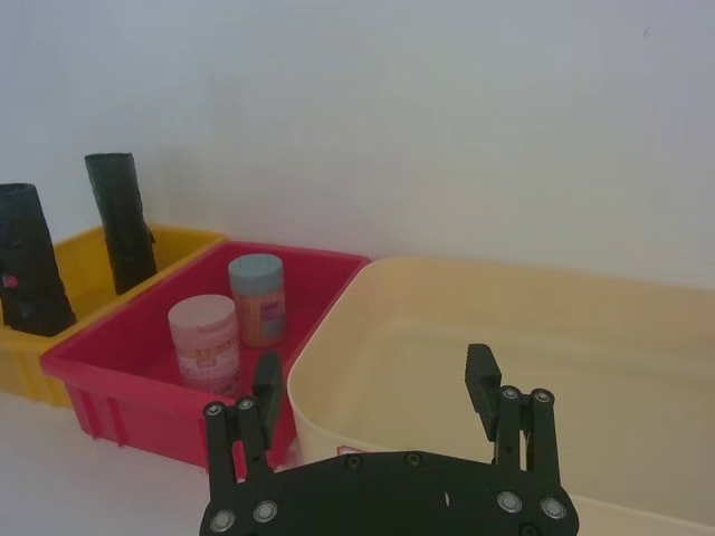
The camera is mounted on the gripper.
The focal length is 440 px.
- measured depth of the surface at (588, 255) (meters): 0.389
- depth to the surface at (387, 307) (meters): 0.441
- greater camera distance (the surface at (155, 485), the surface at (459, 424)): surface at (459, 424)
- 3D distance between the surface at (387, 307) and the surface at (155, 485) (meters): 0.246
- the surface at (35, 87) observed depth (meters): 0.527
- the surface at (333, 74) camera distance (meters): 0.406
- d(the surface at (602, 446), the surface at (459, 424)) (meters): 0.100
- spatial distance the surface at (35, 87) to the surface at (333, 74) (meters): 0.390
